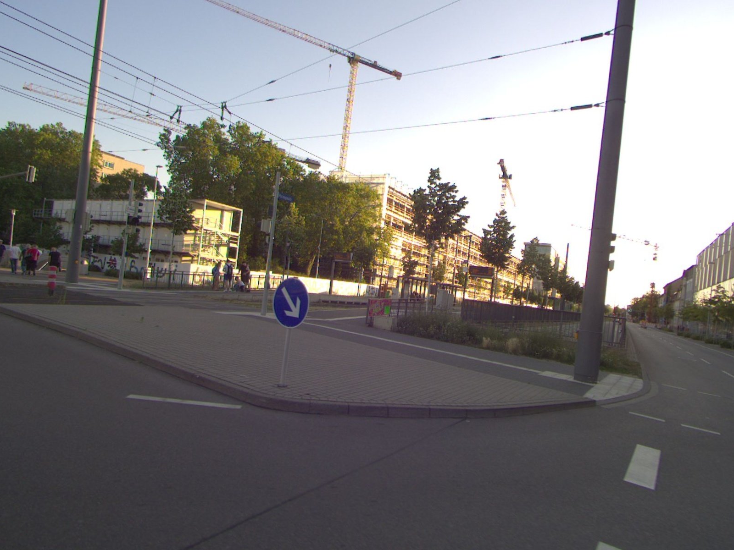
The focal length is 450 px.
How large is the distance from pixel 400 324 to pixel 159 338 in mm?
9673

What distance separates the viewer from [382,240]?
7053 cm

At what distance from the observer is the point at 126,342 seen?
7.28 m

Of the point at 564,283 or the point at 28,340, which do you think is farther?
the point at 564,283

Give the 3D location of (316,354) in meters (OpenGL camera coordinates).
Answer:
(-0.88, -1.37, -8.18)

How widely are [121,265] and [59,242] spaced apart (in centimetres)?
1267

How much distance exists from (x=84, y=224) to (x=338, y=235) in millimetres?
44865

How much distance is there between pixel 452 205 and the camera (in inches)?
718

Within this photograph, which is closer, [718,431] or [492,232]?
[718,431]

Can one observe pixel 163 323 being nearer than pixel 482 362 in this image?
Yes

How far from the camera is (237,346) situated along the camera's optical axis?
26.2 ft

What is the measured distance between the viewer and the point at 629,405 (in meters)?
7.47

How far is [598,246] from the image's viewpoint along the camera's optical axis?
30.5 ft

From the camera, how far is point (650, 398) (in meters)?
8.47

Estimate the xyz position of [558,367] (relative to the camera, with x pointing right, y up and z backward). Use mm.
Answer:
(4974, -2315, -11355)

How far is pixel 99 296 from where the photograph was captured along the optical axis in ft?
54.6

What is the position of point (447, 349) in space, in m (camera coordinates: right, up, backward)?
(2.21, -1.96, -12.19)

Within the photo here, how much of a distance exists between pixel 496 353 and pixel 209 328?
791cm

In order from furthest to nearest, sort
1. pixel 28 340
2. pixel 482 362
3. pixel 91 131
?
pixel 91 131, pixel 482 362, pixel 28 340

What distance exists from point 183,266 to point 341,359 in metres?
42.4

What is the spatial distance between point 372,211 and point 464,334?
189 ft

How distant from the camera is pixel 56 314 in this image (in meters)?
9.38

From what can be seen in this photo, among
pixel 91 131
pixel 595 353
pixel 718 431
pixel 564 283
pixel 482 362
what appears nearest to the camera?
pixel 718 431
